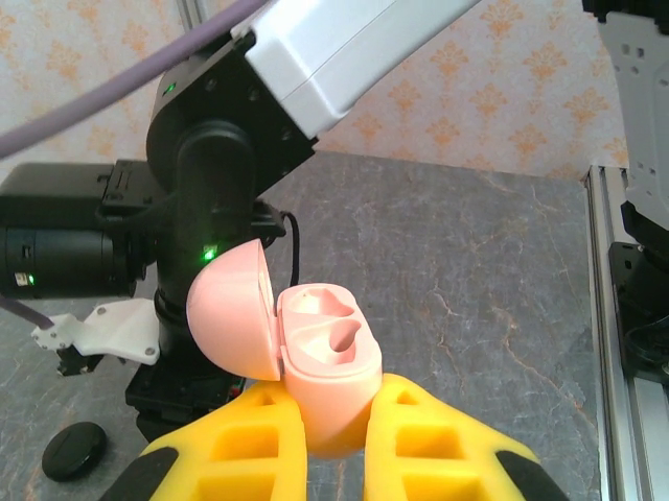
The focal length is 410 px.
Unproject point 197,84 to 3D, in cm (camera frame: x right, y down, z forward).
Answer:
(-5.2, -6.6, 16.1)

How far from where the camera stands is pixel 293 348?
8.2 cm

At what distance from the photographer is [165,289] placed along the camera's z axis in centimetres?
23.6

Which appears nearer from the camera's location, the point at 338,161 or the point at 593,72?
the point at 593,72

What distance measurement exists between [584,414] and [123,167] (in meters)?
0.403

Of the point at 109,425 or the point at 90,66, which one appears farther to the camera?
the point at 90,66

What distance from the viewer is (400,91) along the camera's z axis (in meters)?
0.719

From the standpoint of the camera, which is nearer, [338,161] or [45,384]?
[45,384]

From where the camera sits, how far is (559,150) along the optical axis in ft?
2.204

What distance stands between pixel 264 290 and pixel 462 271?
0.454 m

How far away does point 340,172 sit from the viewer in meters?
0.720

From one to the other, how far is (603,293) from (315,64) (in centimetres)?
44.1

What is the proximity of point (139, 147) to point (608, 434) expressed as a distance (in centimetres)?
78.3

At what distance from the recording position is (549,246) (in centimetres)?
52.4

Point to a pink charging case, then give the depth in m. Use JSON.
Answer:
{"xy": [326, 360], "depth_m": 0.085}

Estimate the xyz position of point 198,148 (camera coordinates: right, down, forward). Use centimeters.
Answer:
(-5.3, -4.1, 16.5)

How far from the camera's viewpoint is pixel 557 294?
1.513 feet

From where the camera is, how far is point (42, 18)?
559 millimetres

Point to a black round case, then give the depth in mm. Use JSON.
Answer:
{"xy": [73, 452], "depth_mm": 345}
